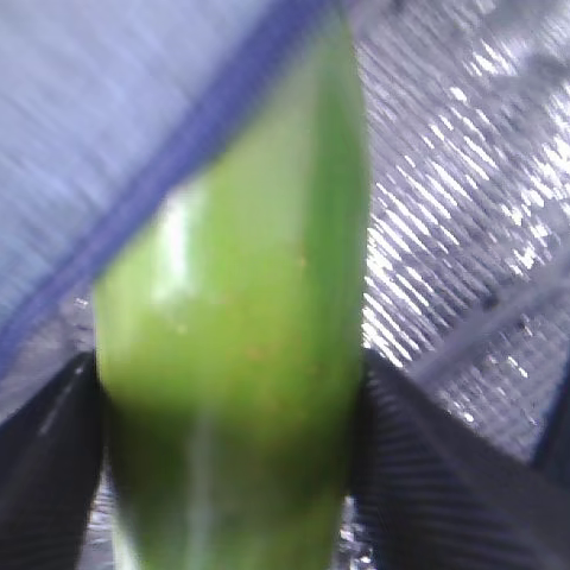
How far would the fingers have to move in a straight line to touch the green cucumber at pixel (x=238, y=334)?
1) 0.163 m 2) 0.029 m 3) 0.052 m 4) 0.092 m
2)
